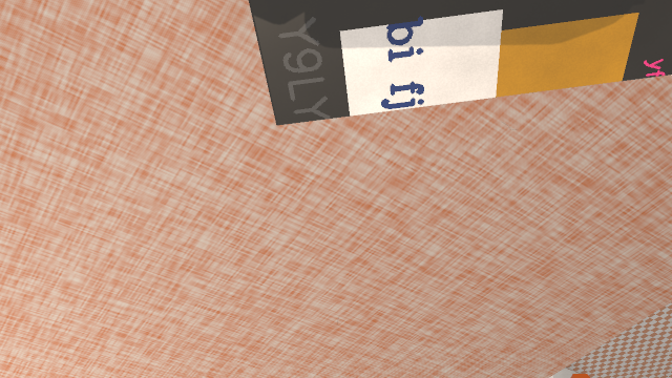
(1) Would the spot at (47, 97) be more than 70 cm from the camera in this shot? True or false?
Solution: False
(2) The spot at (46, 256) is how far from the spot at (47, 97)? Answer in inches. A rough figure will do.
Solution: Roughly 5 in
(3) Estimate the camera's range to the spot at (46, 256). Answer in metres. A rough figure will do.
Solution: Roughly 0.41 m
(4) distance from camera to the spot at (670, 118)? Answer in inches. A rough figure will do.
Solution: Roughly 14 in
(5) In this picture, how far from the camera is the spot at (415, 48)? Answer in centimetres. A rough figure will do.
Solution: Roughly 23 cm
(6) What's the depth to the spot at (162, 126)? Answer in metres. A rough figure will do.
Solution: Roughly 0.34 m
